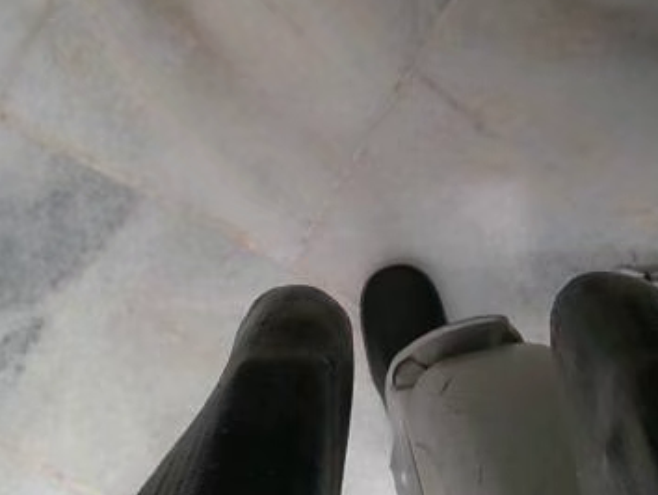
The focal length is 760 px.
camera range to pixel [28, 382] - 0.666 meters.
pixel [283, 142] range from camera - 0.641 meters.
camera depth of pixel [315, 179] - 0.640 meters.
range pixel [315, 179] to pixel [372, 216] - 0.057 meters.
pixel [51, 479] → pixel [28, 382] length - 0.086 meters.
